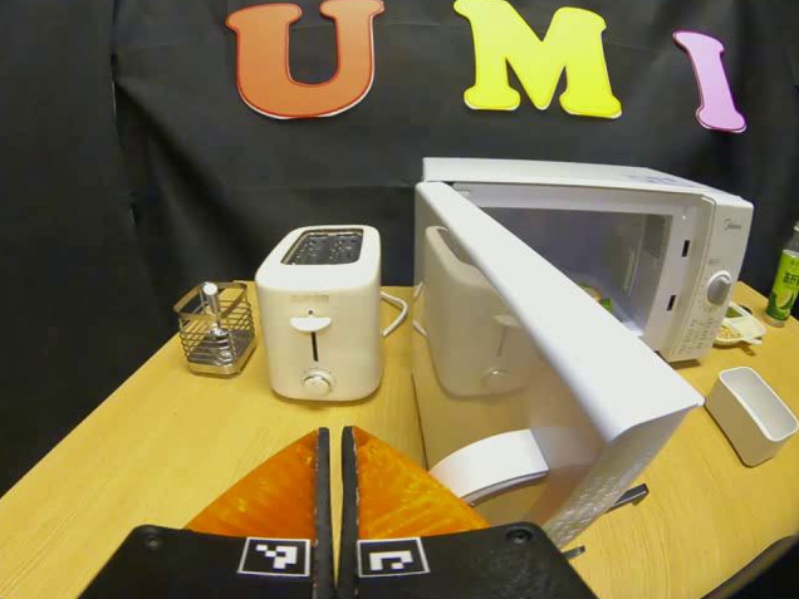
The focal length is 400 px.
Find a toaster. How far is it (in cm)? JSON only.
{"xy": [318, 279], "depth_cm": 35.9}
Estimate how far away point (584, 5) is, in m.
0.565
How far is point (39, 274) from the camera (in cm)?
56.2
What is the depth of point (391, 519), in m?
0.082
